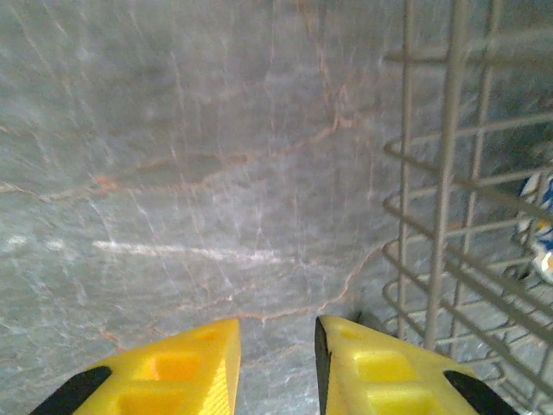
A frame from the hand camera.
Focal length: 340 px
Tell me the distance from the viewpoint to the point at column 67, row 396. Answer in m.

Approximately 0.057 m.

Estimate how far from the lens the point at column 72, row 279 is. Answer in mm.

Somewhere near 173 mm.

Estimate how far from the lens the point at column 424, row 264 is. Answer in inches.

That's 10.0 in.

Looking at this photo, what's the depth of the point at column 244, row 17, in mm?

Around 153 mm.

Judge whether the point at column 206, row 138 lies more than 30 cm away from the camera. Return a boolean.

false

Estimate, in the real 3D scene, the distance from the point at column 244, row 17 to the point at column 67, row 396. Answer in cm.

~15.4 cm

